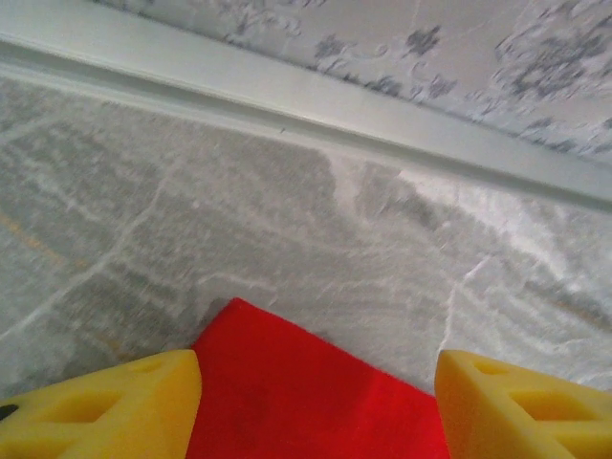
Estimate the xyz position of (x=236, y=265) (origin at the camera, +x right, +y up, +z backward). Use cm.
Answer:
(-2.1, -1.0, -10.5)

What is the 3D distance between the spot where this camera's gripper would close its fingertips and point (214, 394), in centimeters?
2.7

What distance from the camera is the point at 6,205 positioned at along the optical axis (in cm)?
8.6

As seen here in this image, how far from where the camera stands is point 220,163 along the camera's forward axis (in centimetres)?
10.9

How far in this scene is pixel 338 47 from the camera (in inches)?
5.28

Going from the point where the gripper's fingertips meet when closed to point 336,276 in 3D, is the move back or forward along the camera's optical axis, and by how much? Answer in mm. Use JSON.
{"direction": "forward", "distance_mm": 24}

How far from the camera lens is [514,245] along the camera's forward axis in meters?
0.153

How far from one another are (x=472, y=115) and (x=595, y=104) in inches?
1.96

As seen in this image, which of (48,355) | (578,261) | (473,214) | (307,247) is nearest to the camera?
(48,355)

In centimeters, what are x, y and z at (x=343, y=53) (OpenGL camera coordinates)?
(1.2, 6.5, -13.7)

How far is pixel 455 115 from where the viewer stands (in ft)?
0.576

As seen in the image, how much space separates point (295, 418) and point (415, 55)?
12.8cm

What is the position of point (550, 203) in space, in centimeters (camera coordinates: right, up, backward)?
(10.8, 1.2, -16.8)

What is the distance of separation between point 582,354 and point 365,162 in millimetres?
127

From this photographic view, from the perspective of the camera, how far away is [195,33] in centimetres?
12.6

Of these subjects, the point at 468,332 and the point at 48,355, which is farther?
the point at 468,332

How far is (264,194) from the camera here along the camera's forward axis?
11.2 cm

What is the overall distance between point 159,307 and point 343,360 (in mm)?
55

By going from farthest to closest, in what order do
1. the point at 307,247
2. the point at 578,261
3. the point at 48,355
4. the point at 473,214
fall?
the point at 578,261
the point at 473,214
the point at 307,247
the point at 48,355

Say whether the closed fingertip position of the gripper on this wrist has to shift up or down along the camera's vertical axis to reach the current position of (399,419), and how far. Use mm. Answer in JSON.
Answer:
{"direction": "down", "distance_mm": 23}

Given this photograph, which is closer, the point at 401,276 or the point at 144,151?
the point at 144,151

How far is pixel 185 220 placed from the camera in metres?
0.102

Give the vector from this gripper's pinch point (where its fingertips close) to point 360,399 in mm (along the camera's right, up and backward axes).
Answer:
(14, -15, -18)

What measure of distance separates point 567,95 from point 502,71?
0.037 m

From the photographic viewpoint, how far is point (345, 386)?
0.110 metres
